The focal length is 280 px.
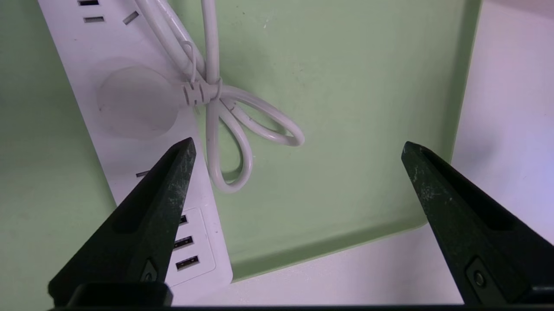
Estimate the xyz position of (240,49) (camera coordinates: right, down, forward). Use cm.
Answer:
(-2.3, -6.8, 17.4)

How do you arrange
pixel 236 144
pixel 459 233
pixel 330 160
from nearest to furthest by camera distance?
pixel 459 233
pixel 236 144
pixel 330 160

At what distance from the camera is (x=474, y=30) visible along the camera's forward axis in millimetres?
255

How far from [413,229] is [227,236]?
0.204 m

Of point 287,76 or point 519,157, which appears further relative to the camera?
point 519,157

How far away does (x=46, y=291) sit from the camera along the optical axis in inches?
6.36

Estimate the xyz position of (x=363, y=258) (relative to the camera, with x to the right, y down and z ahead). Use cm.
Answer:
(8.7, 10.2, 27.9)

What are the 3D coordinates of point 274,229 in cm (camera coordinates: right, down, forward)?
(-0.2, 5.7, 22.0)

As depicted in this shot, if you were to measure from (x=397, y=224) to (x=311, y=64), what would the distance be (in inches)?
7.44

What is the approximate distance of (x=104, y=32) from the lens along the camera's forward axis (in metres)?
0.130

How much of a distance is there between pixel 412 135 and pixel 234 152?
6.81 inches

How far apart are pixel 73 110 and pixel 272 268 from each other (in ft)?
0.566

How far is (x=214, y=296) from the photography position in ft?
0.701

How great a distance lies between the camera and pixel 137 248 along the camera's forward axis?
0.069 m

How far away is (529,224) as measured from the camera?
1.392 feet

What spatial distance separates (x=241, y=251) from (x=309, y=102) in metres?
0.124

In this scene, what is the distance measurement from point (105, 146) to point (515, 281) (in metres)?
0.172

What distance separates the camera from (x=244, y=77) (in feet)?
0.589

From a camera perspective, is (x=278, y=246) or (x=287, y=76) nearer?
(x=287, y=76)

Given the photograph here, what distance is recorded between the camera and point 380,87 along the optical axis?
0.756 ft

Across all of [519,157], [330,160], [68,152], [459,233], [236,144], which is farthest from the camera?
[519,157]

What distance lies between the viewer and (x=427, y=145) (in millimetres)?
274

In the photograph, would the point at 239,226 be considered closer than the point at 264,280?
Yes
